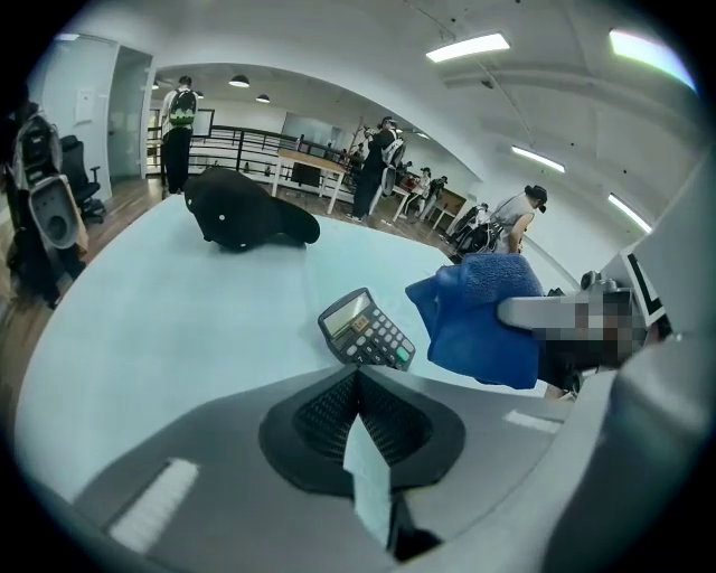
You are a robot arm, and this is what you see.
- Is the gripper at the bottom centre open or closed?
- The gripper is closed, with its tips together.
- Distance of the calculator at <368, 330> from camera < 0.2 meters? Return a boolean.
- false
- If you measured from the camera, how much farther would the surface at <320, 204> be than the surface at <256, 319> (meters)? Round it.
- 2.6 meters
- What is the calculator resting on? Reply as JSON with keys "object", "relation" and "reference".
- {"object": "calculator", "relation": "on", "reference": "table"}
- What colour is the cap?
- Black
